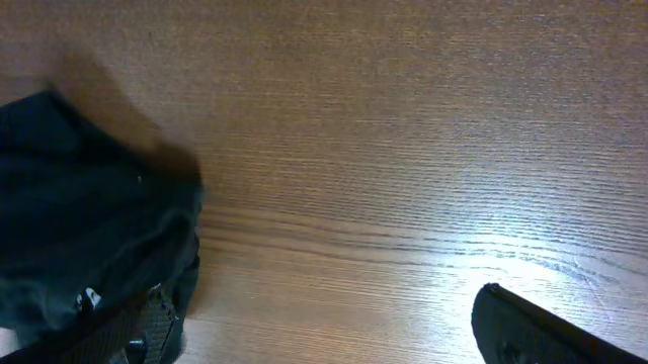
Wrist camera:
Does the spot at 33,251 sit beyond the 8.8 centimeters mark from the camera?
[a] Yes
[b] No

[a] Yes

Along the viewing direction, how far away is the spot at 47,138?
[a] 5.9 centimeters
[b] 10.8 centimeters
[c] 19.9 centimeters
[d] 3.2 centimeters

[c] 19.9 centimeters

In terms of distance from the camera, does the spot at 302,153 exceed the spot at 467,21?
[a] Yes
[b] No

[a] Yes

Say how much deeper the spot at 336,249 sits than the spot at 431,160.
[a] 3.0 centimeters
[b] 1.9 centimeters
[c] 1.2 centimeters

[a] 3.0 centimeters

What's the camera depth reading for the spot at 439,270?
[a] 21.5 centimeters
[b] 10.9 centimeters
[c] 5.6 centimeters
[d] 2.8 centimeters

[a] 21.5 centimeters

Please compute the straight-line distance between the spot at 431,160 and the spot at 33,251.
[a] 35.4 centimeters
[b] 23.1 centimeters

[b] 23.1 centimeters

